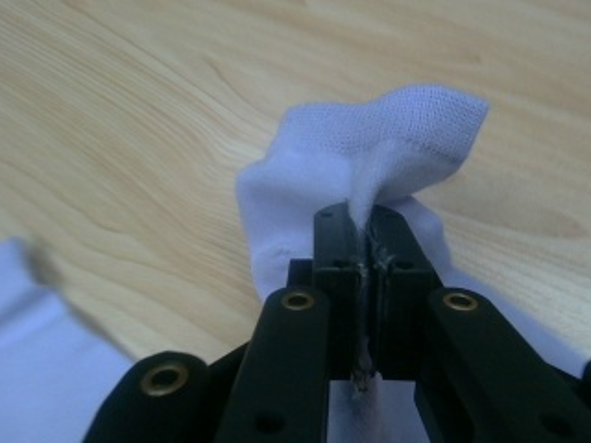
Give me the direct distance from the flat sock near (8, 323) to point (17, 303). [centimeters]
About 0.9 cm apart.
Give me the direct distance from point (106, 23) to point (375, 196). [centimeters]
About 21.7 cm apart.
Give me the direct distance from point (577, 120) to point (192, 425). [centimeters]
About 18.6 cm apart.
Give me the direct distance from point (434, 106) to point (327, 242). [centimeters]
About 3.9 cm apart.
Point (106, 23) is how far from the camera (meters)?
I'd estimate 0.236 m.
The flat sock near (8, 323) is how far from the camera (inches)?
6.3 in, roughly.
